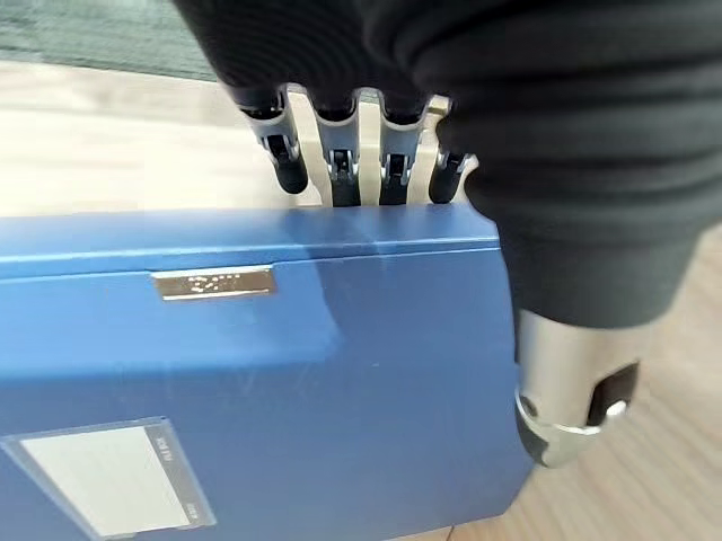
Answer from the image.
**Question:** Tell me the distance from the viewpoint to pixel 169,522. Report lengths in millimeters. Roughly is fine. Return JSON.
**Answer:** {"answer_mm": 184}

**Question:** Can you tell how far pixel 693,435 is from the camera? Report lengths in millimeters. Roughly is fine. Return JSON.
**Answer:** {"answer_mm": 146}

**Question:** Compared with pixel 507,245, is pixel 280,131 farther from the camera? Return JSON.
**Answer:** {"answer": true}

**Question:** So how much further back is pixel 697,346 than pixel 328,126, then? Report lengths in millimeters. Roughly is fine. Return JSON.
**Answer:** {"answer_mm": 24}

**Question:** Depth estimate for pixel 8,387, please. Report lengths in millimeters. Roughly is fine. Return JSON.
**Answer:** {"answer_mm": 117}

